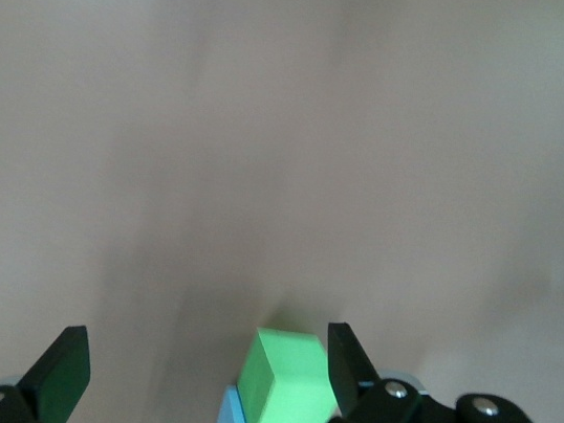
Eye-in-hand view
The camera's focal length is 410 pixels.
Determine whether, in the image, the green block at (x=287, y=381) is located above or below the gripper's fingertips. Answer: In the image, the green block at (x=287, y=381) is below the gripper's fingertips.
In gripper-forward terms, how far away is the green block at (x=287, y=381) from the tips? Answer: Estimated 12.6 centimetres.
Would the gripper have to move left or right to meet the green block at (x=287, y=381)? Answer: Right, as far as I can tell.
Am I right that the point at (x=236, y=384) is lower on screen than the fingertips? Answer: Yes.
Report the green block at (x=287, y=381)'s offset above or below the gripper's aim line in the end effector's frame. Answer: About 10.4 centimetres down.
